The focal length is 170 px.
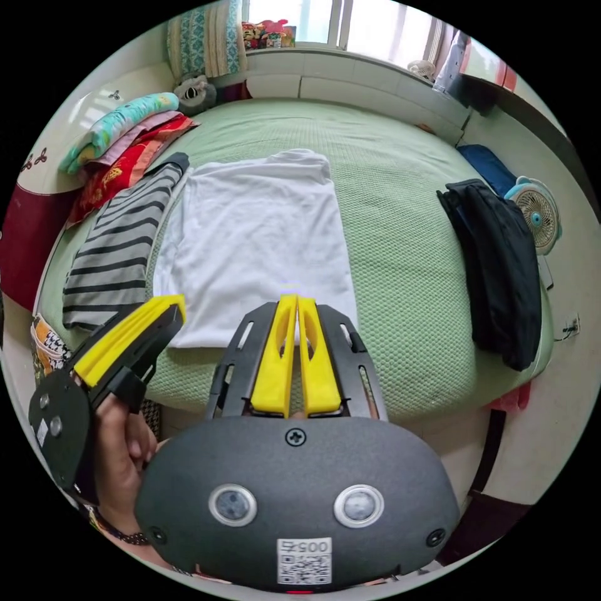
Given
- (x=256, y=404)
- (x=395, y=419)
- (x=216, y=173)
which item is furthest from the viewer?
(x=216, y=173)

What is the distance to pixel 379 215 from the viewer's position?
263mm

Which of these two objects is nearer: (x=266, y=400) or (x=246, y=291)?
(x=266, y=400)

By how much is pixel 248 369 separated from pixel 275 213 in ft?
0.789

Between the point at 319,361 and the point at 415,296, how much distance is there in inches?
8.42

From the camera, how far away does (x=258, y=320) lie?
0.095 meters

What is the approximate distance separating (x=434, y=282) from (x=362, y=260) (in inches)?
4.93

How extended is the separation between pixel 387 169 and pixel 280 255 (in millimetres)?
362

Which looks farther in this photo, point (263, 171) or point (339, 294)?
point (263, 171)

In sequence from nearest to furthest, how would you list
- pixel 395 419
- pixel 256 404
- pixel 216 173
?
pixel 256 404 < pixel 395 419 < pixel 216 173

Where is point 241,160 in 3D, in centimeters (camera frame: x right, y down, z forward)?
(-12.3, -29.4, 27.4)

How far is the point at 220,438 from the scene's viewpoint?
4.2cm

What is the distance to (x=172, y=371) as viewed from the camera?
183 mm

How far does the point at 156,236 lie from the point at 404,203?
45.3 cm

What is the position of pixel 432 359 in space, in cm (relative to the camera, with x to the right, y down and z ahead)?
(17.7, 7.3, 19.2)

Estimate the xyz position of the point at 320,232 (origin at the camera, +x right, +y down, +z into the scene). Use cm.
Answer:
(2.6, -10.4, 23.9)

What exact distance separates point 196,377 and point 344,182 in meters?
0.406

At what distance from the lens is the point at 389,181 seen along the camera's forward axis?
0.301 meters

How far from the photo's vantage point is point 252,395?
0.062 meters

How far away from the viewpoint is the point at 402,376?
7.33 inches

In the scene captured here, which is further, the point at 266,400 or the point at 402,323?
the point at 402,323

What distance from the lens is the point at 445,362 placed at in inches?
7.44

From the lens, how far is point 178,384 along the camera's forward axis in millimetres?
182
